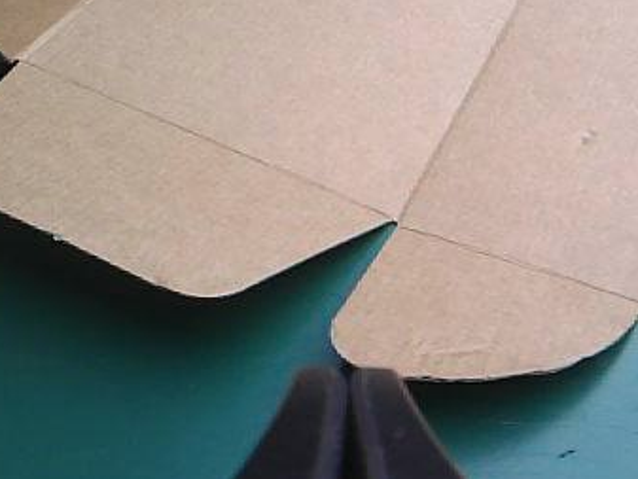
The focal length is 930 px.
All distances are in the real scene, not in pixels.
spatial distance the point at (192, 264) to the point at (101, 205):
4 cm
the point at (105, 89) vs the point at (635, 389) farther:
the point at (105, 89)
farther of the point at (46, 8) and the point at (101, 205):
the point at (46, 8)
the point at (46, 8) → the point at (635, 389) length:
26 cm
the point at (618, 269) range from camera:
30 cm
